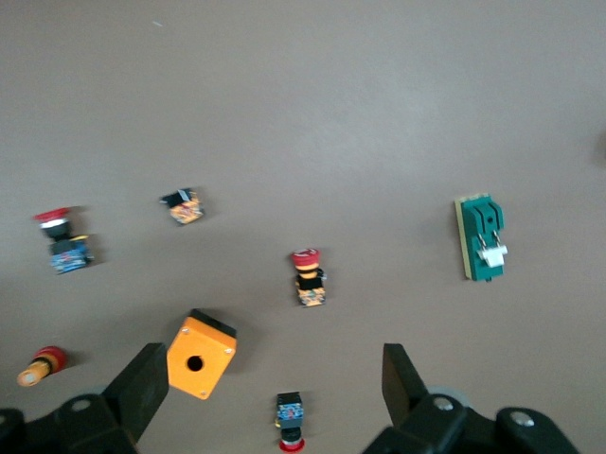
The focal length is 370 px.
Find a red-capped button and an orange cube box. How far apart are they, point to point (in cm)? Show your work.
Red-capped button: at (289, 422), depth ≈ 52.4 cm
Orange cube box: at (200, 355), depth ≈ 45.7 cm
Gap across the image ≈ 16.1 cm
Depth gap = 52.4 − 45.7 = 6.7 cm
Distance = √(gap across the image² + depth gap²) = √(16.1² + 6.7²) = 17.4 cm
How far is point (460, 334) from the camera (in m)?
0.569
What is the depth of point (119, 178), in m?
0.474
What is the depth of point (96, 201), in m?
0.474
